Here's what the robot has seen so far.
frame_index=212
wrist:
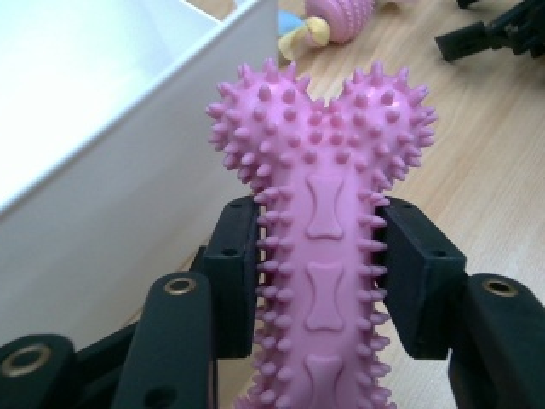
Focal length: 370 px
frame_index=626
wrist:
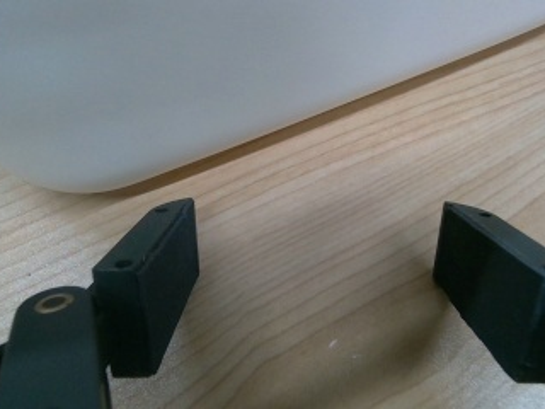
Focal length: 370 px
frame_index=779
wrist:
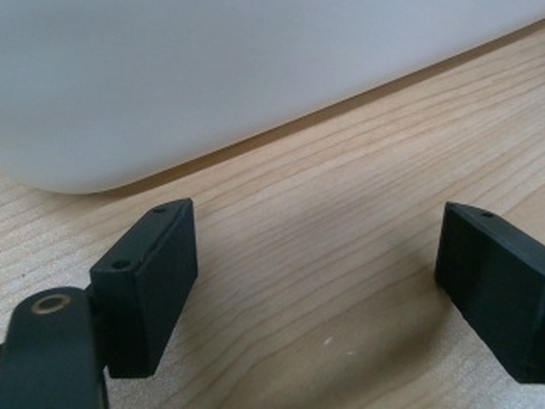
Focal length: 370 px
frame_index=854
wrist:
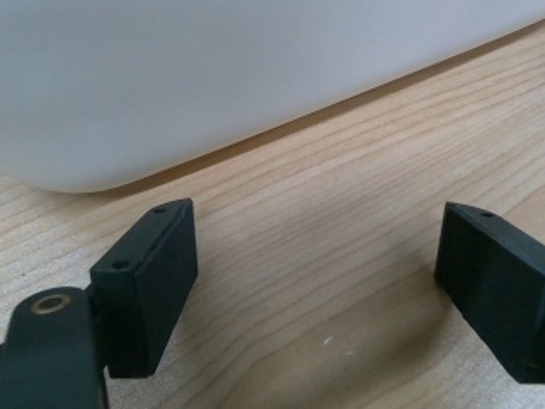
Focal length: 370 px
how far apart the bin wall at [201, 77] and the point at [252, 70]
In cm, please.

They're about 1.4 cm apart.

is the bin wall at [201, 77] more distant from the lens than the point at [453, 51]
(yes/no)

no

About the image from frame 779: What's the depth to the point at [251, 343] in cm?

Estimated at 9.9 cm.

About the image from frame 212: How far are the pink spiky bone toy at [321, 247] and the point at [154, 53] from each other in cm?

Estimated: 27.7 cm.

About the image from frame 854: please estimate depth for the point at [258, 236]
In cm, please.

That's 11.4 cm.

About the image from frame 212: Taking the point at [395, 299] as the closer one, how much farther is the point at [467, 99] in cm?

By about 22.2 cm.

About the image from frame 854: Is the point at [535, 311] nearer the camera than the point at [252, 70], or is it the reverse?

The closer one is the point at [535, 311].

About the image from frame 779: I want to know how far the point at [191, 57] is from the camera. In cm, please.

Looks like 8.7 cm.

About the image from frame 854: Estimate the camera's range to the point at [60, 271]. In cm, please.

10.9 cm, roughly.

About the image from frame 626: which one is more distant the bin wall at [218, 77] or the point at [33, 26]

My answer is the bin wall at [218, 77].

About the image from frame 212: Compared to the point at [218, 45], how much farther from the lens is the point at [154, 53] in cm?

About 16.4 cm further away.

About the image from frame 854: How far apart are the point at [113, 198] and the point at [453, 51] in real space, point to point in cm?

12.9 cm or so.

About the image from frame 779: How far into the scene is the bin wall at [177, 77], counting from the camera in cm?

9.0 cm or so.

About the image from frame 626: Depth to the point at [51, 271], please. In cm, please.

Somewhere near 10.8 cm.

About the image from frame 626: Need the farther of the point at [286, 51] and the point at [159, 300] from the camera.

The point at [286, 51], it's more distant.

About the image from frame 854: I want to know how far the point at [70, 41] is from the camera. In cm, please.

That's 7.4 cm.

